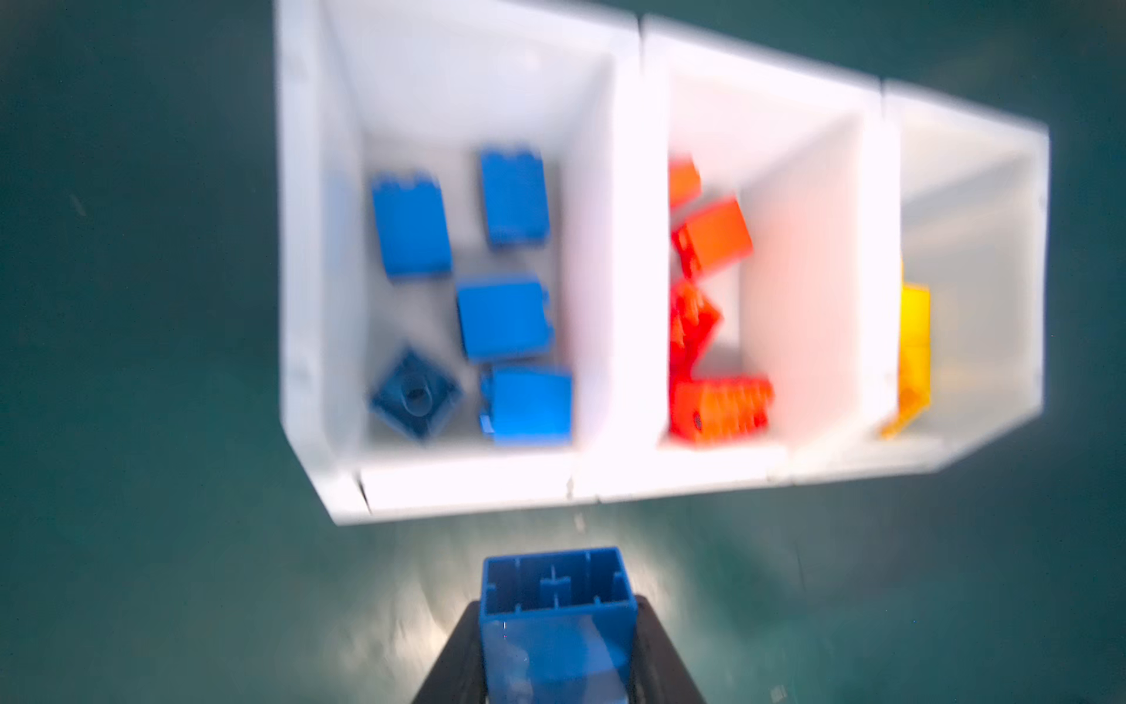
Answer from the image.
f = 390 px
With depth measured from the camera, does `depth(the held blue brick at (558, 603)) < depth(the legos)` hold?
yes
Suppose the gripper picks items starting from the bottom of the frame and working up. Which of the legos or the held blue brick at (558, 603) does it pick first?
the held blue brick
